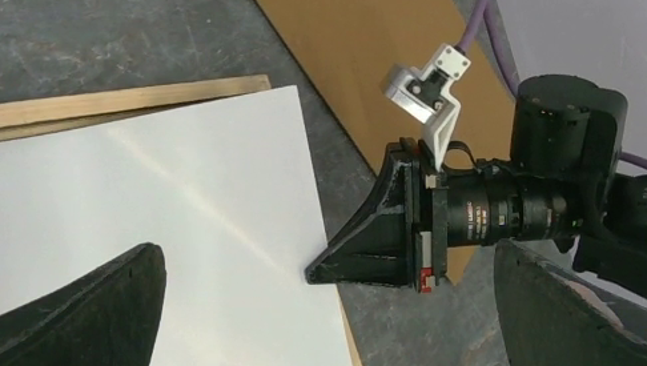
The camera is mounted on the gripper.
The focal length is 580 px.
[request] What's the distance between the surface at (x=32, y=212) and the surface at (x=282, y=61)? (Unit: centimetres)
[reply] Approximately 26.0cm
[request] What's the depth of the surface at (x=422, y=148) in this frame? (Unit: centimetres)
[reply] Approximately 41.2cm
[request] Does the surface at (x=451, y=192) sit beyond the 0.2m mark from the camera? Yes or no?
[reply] Yes
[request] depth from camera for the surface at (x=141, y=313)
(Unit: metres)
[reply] Approximately 0.131m
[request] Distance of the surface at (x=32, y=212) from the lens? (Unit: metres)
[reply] Approximately 0.366m
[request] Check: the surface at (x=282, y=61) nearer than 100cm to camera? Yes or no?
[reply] Yes
